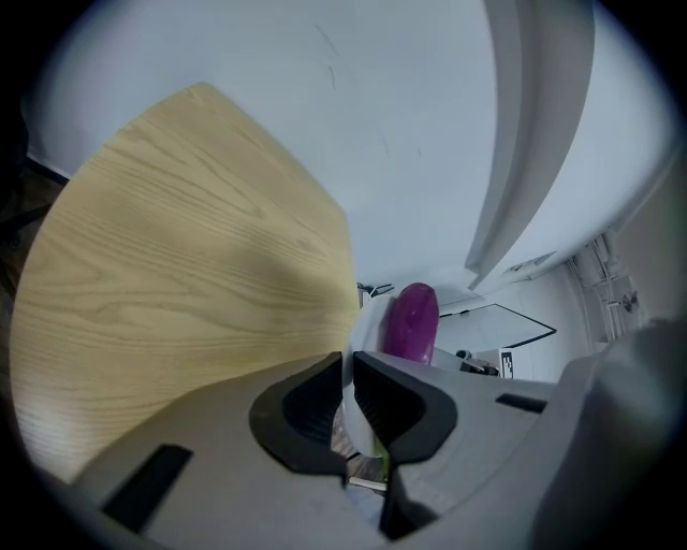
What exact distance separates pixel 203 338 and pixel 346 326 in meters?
0.31

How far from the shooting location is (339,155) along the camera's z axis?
386 mm

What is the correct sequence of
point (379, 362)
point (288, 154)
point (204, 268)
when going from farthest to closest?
1. point (288, 154)
2. point (204, 268)
3. point (379, 362)

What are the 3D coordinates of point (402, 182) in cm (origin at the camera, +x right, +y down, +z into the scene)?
(19.3, -31.4, 48.8)

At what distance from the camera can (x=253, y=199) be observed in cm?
23.7

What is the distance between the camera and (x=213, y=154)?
172 millimetres

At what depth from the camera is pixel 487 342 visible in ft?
4.93

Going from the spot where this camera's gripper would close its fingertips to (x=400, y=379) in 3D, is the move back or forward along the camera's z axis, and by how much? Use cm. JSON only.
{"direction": "back", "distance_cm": 4.2}

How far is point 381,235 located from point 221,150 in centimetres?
72.8

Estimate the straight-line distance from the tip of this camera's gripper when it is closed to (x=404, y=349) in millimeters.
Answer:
46

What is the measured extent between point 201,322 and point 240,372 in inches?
2.91

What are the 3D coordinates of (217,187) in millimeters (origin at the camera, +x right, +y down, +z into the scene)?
(-182, -125, 179)

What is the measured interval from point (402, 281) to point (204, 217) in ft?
5.60

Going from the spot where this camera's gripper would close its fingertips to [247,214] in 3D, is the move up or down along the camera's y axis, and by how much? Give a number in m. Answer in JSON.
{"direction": "up", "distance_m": 0.147}

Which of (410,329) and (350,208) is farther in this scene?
(350,208)

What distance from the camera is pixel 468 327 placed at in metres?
1.67

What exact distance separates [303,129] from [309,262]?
32.5 centimetres

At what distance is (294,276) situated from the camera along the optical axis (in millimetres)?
284

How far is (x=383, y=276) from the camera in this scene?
1.43 m

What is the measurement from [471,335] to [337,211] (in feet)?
7.03

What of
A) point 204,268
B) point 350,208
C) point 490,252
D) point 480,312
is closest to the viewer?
point 204,268

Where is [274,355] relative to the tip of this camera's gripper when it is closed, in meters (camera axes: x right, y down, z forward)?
(-0.108, 0.060, 0.095)

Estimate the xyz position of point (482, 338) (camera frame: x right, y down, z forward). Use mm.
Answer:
(1670, 783, 1544)

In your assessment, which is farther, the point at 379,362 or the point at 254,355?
the point at 254,355

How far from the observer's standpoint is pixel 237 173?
21.2 centimetres

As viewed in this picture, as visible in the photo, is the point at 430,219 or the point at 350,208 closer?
the point at 350,208

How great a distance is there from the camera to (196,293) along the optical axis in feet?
0.46
